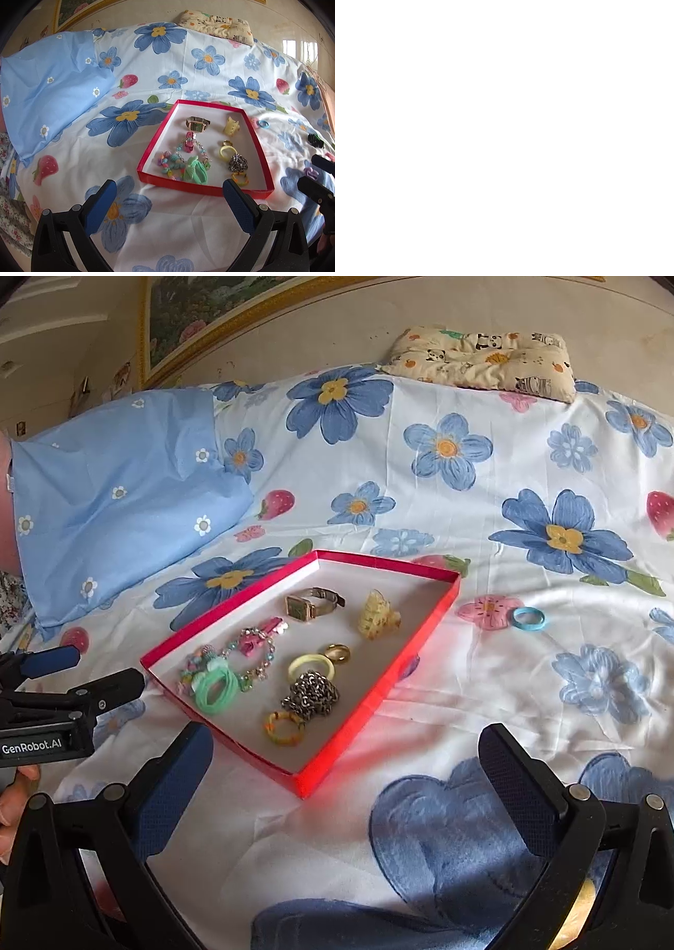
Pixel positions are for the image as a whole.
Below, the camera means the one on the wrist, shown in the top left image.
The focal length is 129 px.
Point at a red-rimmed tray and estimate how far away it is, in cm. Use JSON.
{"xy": [206, 189], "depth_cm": 16.3}
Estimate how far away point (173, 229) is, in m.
0.137
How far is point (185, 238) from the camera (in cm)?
12.6
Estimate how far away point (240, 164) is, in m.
0.204
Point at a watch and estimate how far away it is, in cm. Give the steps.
Location: (197, 124)
Edges: (185, 122), (206, 127)
Size in pixels = sqrt((206 - 185)^2 + (127 - 122)^2) = 22 px
Actual size: about 5.1 cm
Depth = focal length * actual size / size in pixels = 129 * 5.1 / 22 = 29.9 cm
